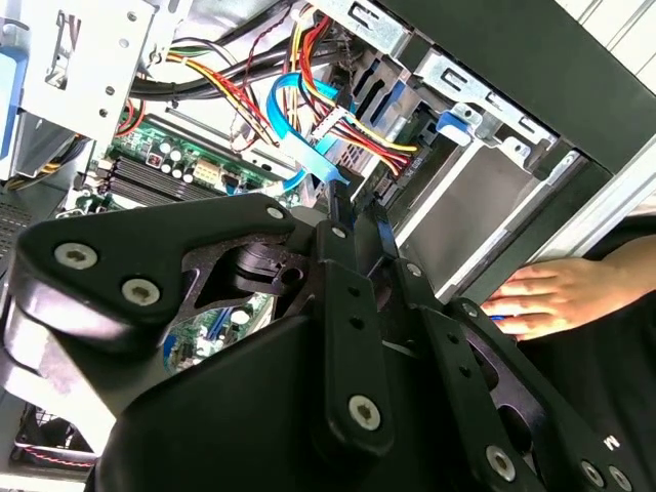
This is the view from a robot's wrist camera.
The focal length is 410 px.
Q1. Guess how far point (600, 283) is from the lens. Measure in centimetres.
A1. Maybe 46.2 cm.

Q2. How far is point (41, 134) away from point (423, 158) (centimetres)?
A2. About 18.4 cm.

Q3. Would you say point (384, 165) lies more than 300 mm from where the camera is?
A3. no

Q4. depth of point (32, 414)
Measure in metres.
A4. Depth: 0.315 m.

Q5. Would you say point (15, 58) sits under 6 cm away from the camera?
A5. no

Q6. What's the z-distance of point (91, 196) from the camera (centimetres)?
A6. Roughly 33.8 cm.

